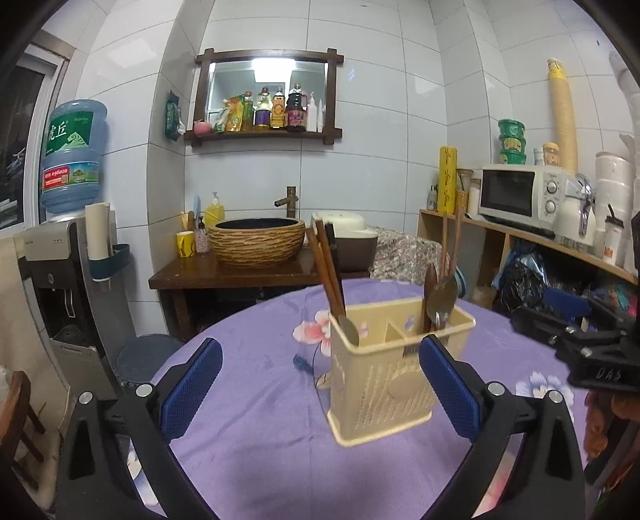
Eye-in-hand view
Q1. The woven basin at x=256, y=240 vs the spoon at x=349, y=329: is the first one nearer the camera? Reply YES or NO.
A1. NO

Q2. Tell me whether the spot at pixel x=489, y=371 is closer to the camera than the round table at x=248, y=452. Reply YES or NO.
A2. NO

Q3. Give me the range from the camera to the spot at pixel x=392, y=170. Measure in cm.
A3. The camera is 122.0 centimeters from the spot at pixel x=392, y=170.

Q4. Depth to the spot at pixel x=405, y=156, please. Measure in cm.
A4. 120.7 centimeters, roughly.

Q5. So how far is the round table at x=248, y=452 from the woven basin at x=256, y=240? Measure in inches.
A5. ~25.5 inches

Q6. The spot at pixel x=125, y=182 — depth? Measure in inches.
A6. The camera is 24.8 inches from the spot at pixel x=125, y=182.

